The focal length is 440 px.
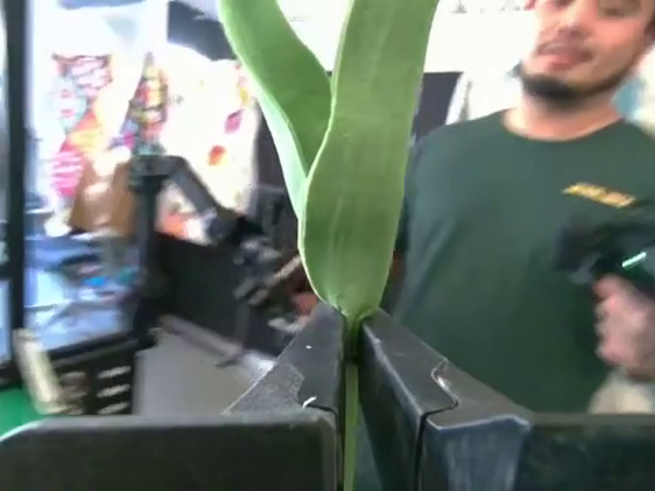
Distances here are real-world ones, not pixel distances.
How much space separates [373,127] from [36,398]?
2.795 ft

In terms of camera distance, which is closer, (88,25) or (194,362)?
(194,362)

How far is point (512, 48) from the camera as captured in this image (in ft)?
5.602

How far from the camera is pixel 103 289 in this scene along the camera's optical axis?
2759 mm

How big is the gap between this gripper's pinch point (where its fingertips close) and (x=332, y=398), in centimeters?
4.8

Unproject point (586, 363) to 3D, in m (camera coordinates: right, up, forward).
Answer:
(0.319, -0.146, 0.553)

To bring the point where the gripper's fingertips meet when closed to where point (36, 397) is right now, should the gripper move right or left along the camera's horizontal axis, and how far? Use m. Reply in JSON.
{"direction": "left", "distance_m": 0.501}

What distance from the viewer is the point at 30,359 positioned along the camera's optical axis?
0.723 m

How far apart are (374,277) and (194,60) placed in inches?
113.98

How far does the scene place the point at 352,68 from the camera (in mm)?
91

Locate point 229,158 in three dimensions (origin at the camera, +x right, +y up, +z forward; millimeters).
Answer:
(-565, 500, 2539)

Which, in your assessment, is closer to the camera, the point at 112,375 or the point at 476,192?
the point at 476,192

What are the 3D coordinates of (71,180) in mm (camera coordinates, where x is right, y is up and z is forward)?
(-1858, 471, 3124)

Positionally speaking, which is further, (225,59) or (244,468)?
(225,59)

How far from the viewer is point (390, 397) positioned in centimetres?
7.3

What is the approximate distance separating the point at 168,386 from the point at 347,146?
2.635m

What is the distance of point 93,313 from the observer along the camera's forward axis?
2.744m

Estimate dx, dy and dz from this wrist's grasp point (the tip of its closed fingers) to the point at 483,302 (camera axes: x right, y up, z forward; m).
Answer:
(0.200, -0.055, 0.481)

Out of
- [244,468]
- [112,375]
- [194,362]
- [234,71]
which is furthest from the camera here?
[194,362]

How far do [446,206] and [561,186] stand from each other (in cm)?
14.5

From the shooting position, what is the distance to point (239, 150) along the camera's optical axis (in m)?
2.497

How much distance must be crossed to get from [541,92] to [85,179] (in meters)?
3.056

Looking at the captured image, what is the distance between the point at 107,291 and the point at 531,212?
9.131 ft

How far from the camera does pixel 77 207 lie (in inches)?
116.17

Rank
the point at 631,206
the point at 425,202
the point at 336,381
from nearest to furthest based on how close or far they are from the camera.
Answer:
the point at 336,381 → the point at 631,206 → the point at 425,202

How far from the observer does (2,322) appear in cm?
71.4

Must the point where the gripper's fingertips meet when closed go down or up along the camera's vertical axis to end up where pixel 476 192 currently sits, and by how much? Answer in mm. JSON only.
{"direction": "up", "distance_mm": 92}
